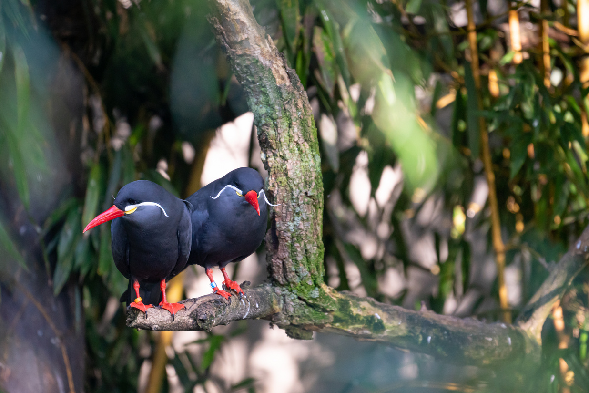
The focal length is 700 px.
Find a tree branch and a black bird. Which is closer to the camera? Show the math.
Tree branch: pixel (349, 323), depth ≈ 123.0 cm
Black bird: pixel (148, 240), depth ≈ 97.1 cm
Compare the depths: 97.1 < 123.0
Closer: black bird
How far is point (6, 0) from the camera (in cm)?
126.8
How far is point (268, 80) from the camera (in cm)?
106.2
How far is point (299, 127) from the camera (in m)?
1.089
